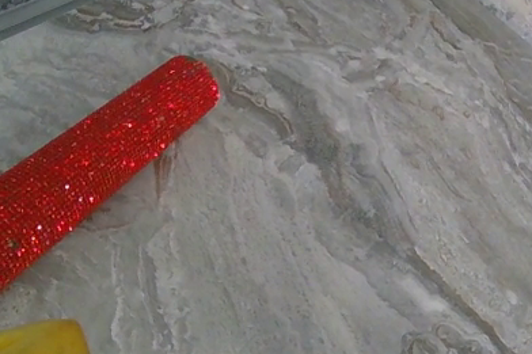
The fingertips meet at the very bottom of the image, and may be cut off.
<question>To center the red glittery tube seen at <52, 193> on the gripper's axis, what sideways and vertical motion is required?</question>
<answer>Left by 13.4 centimetres, down by 5.1 centimetres</answer>
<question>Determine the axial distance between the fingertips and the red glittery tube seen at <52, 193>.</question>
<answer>13.6 centimetres</answer>
